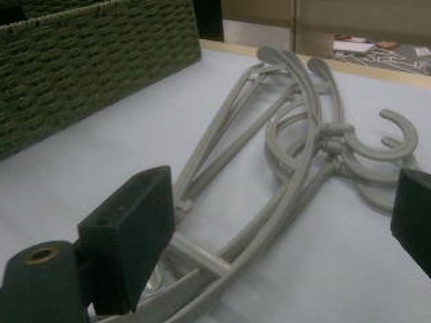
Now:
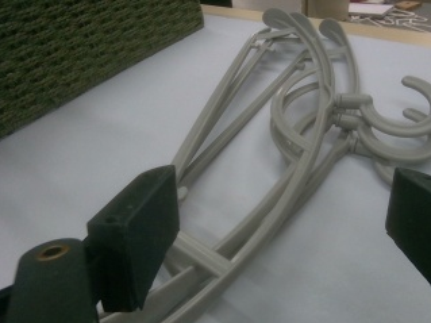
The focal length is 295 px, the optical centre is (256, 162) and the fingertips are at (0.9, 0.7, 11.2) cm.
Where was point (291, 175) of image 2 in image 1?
[284, 192]
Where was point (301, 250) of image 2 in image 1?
[294, 259]
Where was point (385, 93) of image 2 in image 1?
[365, 124]
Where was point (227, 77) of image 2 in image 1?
[226, 105]
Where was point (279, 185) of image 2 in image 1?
[272, 201]
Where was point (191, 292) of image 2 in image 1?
[195, 293]
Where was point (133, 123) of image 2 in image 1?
[135, 145]
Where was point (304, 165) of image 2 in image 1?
[295, 184]
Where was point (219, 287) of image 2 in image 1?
[220, 288]
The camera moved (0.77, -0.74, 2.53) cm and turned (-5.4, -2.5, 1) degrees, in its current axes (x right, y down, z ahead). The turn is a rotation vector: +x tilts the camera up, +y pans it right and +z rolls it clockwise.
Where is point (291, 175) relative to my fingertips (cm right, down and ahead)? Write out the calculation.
Same point in image 1: (284, 192)
Lens distortion: small, but the parallax is too slight for a reliable depth
Depth by eye ≈ 20.8 cm
Right of the camera = (x - centre x) × depth / focal length = (291 - 256) × 20.8 / 295 = 2.5 cm
Down from the camera = (y - centre y) × depth / focal length = (175 - 162) × 20.8 / 295 = 0.9 cm
From the fingertips = (right, down, depth) - fingertips = (2.5, 0.9, 20.8) - (0.9, 0.7, 11.2) = (1.6, 0.2, 9.6) cm
Would the fingertips close on that exact spot? no
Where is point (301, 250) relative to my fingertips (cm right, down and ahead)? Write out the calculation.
Same point in image 1: (294, 259)
Lens distortion: small
Without the rotation = (294, 259) rotated by (5.4, 2.5, -1) degrees = (307, 229)
Disparity in y = 229 - 250 = -21 px
Pixels from centre = 229 - 162 = 67 px
Depth = (focal length × move down - pixels from centre × move ahead) / disparity = (295 × (-0.74) - 67 × 2.53) / (-21) = (-218.3 - 169.51) / (-21) = -387.81 / (-21) = 18.5 cm
Right of the camera = (x - centre x) × depth / focal length = (301 - 256) × 18.5 / 295 = 2.8 cm
Down from the camera = (y - centre y) × depth / focal length = (250 - 162) × 18.5 / 295 = 5.5 cm
From the fingertips = (right, down, depth) - fingertips = (2.8, 5.5, 18.5) - (0.9, 0.7, 11.2) = (1.9, 4.8, 7.3) cm
Would the fingertips close on that exact spot? no
